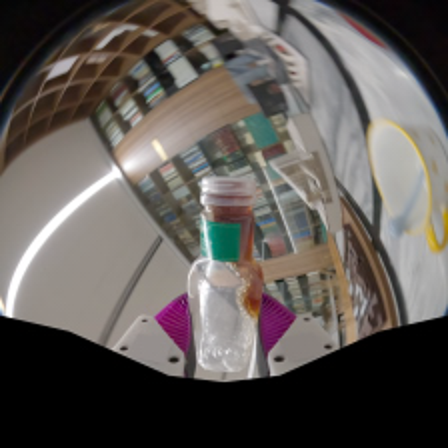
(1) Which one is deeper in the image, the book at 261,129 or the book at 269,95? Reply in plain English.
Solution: For the book at 269,95 versus the book at 261,129, the deeper object is the book at 261,129.
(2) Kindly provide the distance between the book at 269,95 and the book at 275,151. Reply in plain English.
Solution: The real-world distance between the book at 269,95 and the book at 275,151 is approximately 171.5 cm.
